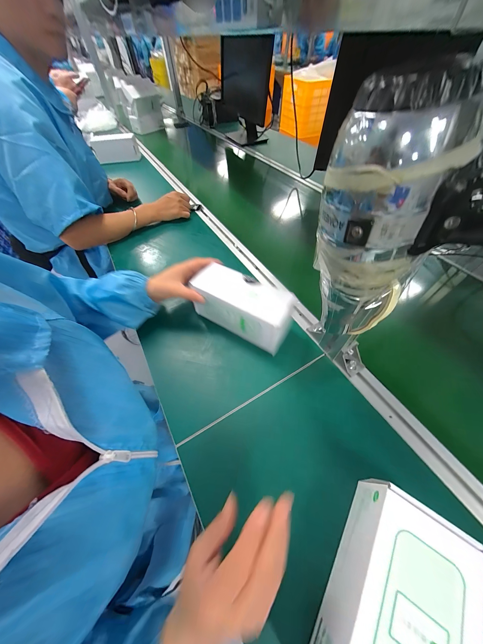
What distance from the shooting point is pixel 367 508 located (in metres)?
0.23

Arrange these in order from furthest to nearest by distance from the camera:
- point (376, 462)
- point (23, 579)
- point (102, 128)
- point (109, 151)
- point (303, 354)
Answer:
point (102, 128), point (109, 151), point (303, 354), point (376, 462), point (23, 579)

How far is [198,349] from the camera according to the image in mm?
408

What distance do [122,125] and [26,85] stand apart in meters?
1.22

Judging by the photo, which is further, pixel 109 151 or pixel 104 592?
pixel 109 151

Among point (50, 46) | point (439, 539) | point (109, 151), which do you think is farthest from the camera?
point (109, 151)

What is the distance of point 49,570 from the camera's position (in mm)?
148

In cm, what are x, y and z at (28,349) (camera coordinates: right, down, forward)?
(-17.2, 2.2, 17.0)

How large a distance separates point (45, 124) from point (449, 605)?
3.110 feet

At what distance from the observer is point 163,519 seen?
0.32 m

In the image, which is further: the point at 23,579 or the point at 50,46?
the point at 50,46

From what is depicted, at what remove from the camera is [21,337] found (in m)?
0.17

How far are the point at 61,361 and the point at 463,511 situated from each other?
1.676 ft

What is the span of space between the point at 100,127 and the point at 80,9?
1.455 feet

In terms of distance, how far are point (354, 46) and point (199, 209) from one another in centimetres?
50.1

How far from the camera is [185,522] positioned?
364 mm

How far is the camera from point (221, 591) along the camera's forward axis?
170mm

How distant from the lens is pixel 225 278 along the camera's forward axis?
1.302 ft

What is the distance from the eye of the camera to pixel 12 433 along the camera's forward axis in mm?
163

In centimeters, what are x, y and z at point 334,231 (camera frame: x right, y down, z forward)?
(7.1, -6.9, 16.0)

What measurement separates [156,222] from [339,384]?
68.9cm

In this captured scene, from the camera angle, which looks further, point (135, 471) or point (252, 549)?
point (135, 471)

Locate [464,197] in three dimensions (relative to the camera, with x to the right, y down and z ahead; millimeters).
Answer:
(127, -71, 119)
